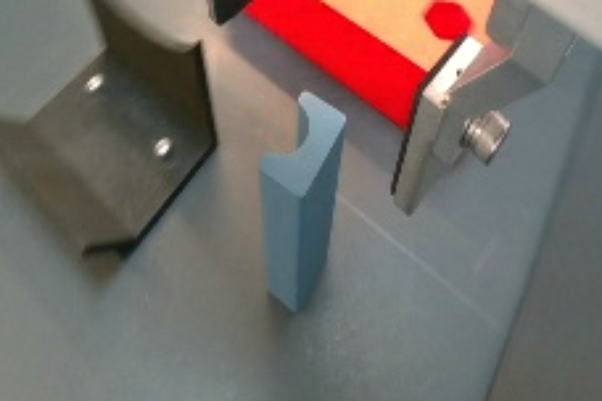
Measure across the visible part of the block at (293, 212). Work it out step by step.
True size ≈ 10.3 cm
Edges: (281, 303), (309, 94)
Apparent size = √((309 − 281)² + (303 − 94)²) = 211 px
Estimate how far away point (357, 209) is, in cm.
27.8
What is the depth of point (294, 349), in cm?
23.7
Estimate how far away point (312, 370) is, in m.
0.232
